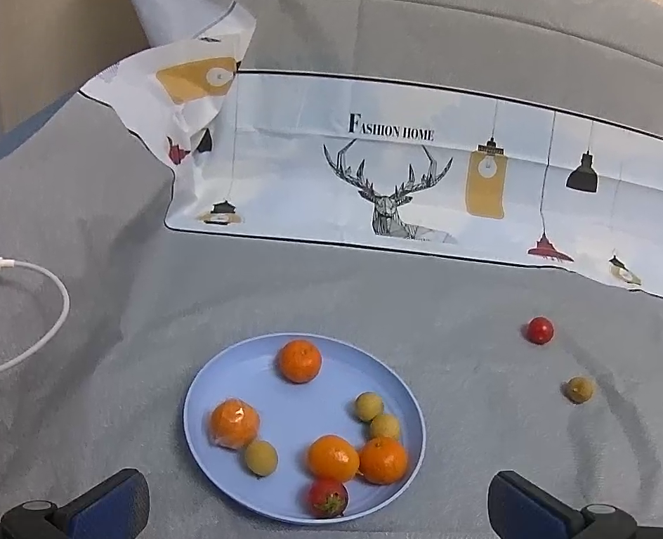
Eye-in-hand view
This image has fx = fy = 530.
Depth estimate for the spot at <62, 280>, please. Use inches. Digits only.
14.3
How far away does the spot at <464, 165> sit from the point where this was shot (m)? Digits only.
0.770
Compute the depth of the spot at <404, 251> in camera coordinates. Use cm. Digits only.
68.4
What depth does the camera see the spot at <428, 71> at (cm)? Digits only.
72.0
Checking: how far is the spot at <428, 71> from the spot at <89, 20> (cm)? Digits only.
61.8
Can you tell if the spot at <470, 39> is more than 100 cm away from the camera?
No
